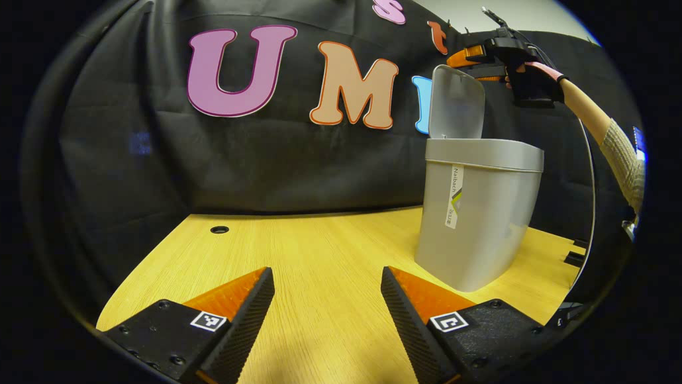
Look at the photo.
How much greater is the camera distance to the point at (398, 140) than to the point at (157, 156)? -> around 27 centimetres
What's the z-distance of the point at (299, 98) from the camera? -> around 50 centimetres
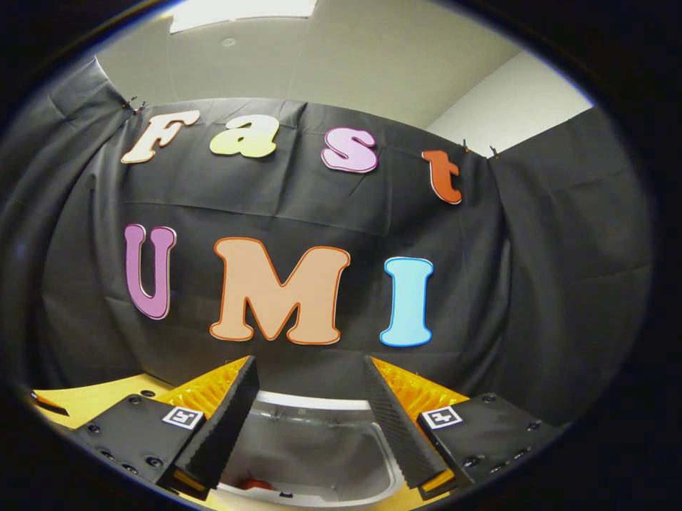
How much greater is the camera distance to the point at (459, 220) than to the point at (358, 268)? -> around 13 centimetres
What's the z-distance of the point at (224, 172) from the camera? -> around 54 centimetres
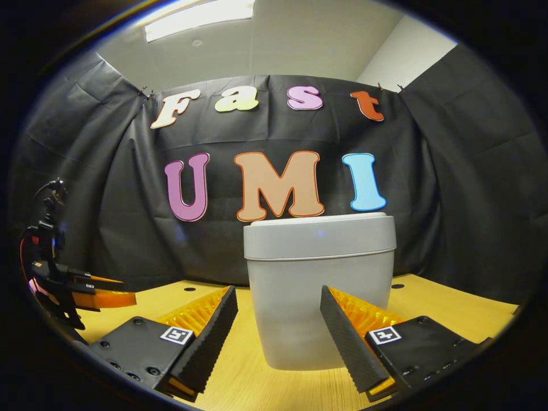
What's the z-distance of the point at (368, 87) from the camera? -> around 83 centimetres
